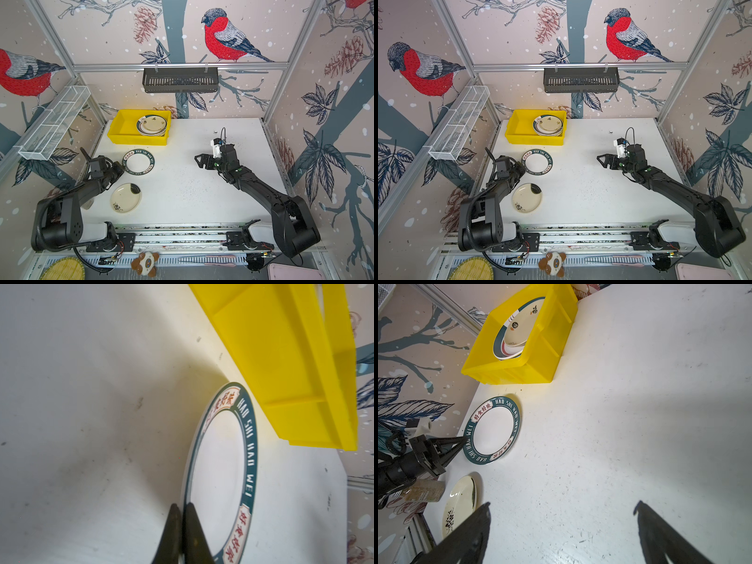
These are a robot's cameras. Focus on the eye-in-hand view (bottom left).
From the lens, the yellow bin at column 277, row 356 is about 0.186 m away.
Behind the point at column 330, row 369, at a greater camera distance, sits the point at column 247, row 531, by 0.033 m.
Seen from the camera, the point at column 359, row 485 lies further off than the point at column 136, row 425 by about 0.614 m.
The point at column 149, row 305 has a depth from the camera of 0.140 m.
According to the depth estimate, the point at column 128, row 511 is 0.120 m from the camera.
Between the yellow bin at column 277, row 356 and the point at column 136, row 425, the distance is 0.175 m.
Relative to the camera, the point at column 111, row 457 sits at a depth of 0.113 m.
